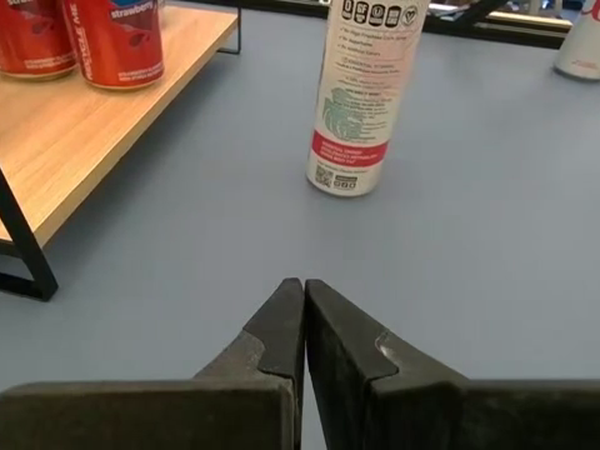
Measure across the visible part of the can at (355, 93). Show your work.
Actual span ~ 5.4 cm
Edge pixels: (318, 87), (401, 101)
Apparent span = sqrt((401 - 318)**2 + (101 - 87)**2) = 84 px
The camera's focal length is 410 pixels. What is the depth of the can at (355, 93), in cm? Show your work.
Depth = focal length * actual span / apparent span = 410 * 5.4 / 84 = 26.4 cm
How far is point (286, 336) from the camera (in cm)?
7.2
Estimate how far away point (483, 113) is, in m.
0.441
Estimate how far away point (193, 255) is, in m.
0.261
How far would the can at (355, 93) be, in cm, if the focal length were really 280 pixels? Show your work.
Depth = focal length * actual span / apparent span = 280 * 5.4 / 84 = 18.0 cm
